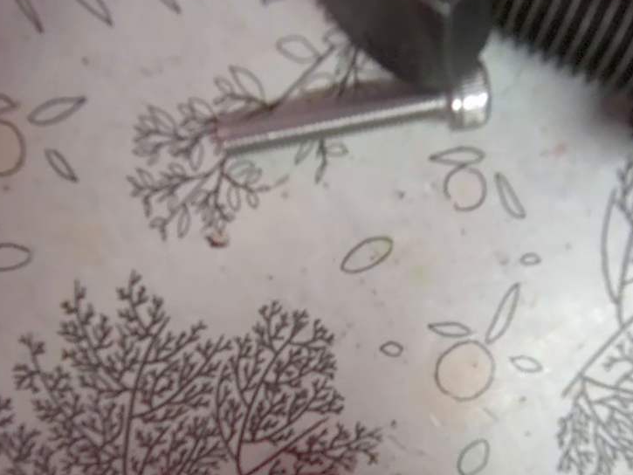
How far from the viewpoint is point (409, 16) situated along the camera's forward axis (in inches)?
2.57

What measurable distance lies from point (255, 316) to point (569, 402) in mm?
48

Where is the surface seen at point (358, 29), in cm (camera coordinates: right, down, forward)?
(0.5, -2.3, 7.4)

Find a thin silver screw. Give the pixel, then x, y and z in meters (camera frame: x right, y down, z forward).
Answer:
(359, 117), at (0.006, -0.014, 0.077)

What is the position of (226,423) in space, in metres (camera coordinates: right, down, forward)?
(-0.013, 0.026, 0.085)

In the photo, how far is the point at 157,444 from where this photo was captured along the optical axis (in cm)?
8.6

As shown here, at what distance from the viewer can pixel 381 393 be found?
0.084 metres

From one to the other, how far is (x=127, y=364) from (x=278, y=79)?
42 millimetres

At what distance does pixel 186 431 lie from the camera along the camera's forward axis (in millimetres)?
85

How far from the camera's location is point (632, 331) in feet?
0.268

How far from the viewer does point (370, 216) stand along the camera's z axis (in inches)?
3.17

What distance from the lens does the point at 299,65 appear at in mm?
78

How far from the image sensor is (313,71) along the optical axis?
78mm

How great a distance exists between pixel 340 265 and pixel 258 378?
19mm
